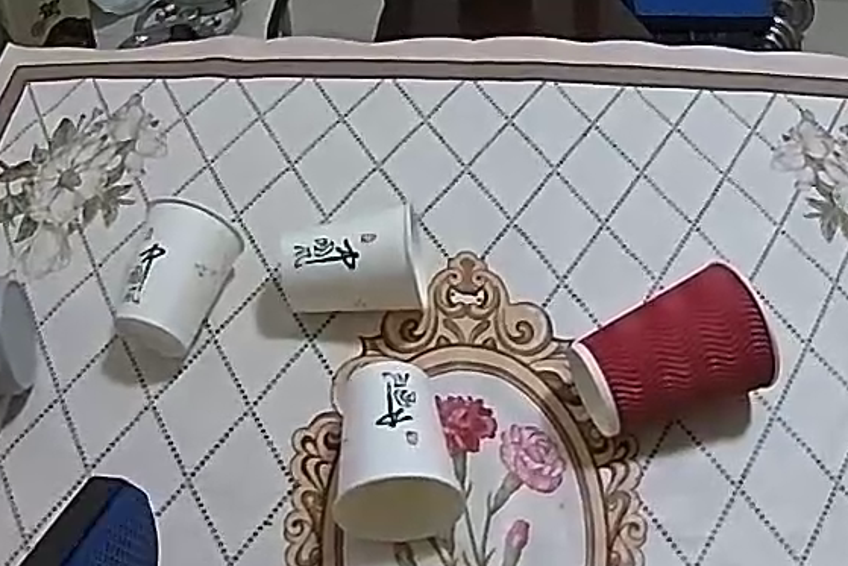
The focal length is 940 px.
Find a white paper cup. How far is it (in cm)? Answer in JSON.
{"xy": [396, 487], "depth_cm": 49.0}
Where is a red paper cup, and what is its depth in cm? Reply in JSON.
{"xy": [700, 343], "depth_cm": 55.5}
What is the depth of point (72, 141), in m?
0.73
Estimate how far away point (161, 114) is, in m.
0.75
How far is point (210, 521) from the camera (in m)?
0.53
